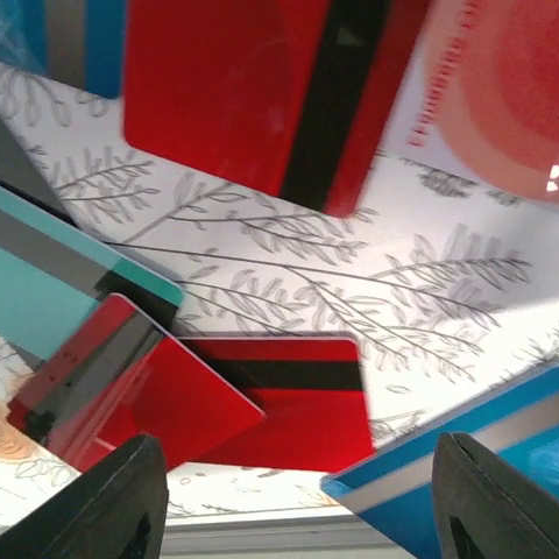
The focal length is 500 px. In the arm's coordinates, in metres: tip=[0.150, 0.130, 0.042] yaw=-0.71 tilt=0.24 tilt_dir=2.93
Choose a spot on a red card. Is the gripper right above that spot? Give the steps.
Red card: pixel (295, 373)
Where the gripper would land: (338, 342)
Offset right in the picture ≈ -0.012 m
Offset up in the picture ≈ -0.012 m
Picture right, in the arm's axes = (cos(yaw), sin(yaw)) = (cos(-0.71), sin(-0.71)) = (0.758, -0.652)
Picture up, in the arm's axes = (-sin(yaw), cos(yaw)) = (0.652, 0.758)
Move = offset right · picture right + offset up · picture up = -0.012 · (0.758, -0.652) + (-0.012) · (0.652, 0.758) = (-0.017, -0.001) m
New position = tip + move = (0.150, 0.130) + (-0.017, -0.001) = (0.133, 0.129) m
Length of the move = √((-0.017)² + (-0.001)²) = 0.017 m
Lined up (within 0.02 m)? 0.017 < 0.02, so yes
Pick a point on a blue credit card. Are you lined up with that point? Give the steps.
Blue credit card: pixel (538, 419)
Where the gripper would land: (338, 342)
Offset right in the picture ≈ 0.050 m
Offset up in the picture ≈ -0.017 m
Picture right, in the arm's axes = (cos(yaw), sin(yaw)) = (cos(-0.71), sin(-0.71)) = (0.758, -0.652)
Picture up, in the arm's axes = (-sin(yaw), cos(yaw)) = (0.652, 0.758)
Move = offset right · picture right + offset up · picture up = 0.050 · (0.758, -0.652) + (-0.017) · (0.652, 0.758) = (0.027, -0.045) m
New position = tip + move = (0.150, 0.130) + (0.027, -0.045) = (0.177, 0.085) m
Length of the move = √(0.027² + (-0.045)²) = 0.052 m
Lined up (within 0.02 m)? 0.052 ≥ 0.02, so no
